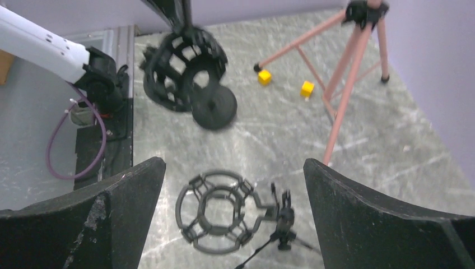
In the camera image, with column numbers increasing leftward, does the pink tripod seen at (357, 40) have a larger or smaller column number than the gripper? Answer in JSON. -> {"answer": "smaller"}
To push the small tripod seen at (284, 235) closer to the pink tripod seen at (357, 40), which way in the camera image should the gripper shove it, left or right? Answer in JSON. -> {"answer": "right"}
